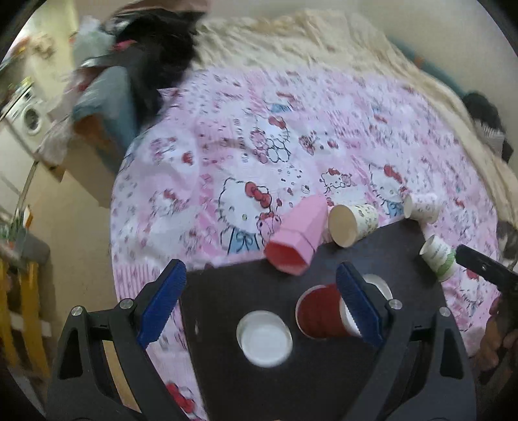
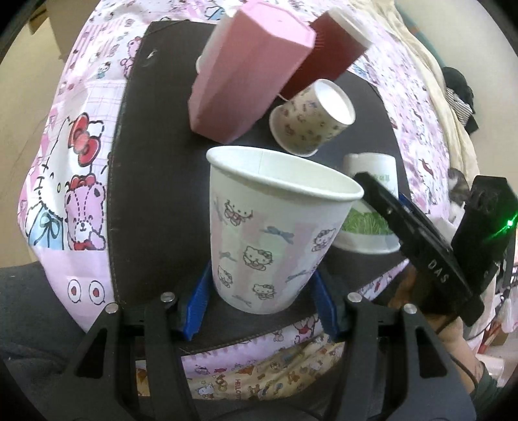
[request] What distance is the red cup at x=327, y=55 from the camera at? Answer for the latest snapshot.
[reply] Roughly 14.9 cm.
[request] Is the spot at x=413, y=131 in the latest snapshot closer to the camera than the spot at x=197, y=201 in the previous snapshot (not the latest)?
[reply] No.
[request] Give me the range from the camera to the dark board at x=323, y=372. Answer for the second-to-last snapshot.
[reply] Roughly 20.7 cm.
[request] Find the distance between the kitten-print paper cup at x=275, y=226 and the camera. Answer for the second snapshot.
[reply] Roughly 6.4 cm.
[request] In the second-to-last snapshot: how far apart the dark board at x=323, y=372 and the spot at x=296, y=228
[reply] Roughly 22.4 cm.
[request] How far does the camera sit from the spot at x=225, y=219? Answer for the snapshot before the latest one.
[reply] Roughly 31.2 cm.
